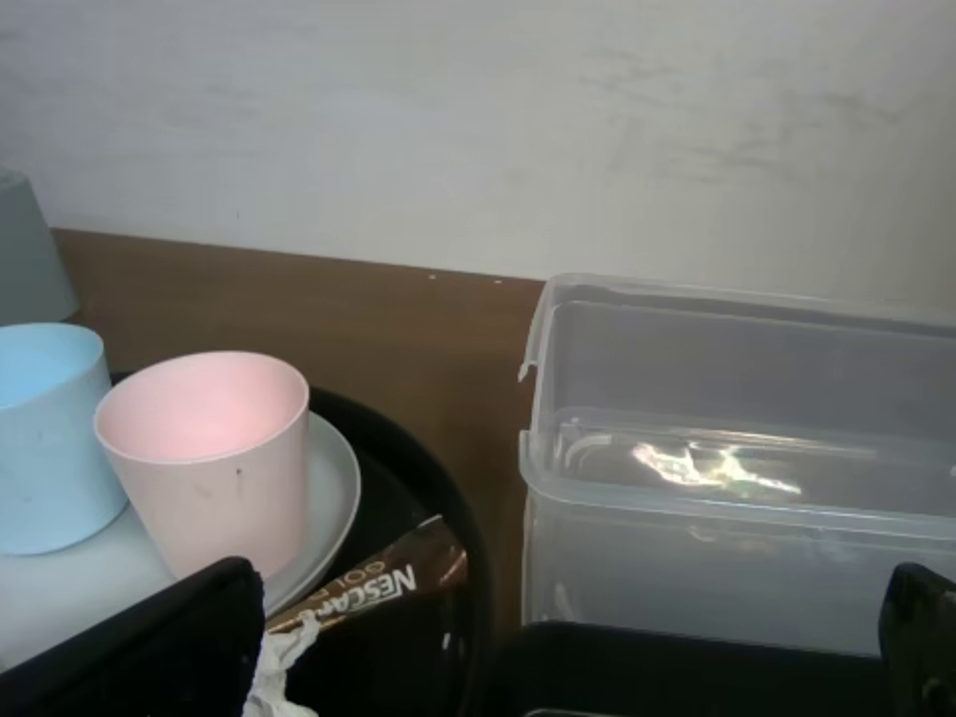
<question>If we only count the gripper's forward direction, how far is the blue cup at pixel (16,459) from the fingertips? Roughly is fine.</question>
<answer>0.14 m more.</answer>
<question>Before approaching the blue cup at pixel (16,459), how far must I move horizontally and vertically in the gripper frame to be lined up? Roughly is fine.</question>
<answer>In gripper coordinates, pointing the fingers straight at the blue cup at pixel (16,459) calls for a shift of 0.22 m to the left and 0.07 m down.</answer>
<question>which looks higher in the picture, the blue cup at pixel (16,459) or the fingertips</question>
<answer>The blue cup at pixel (16,459) is higher in the picture.</answer>
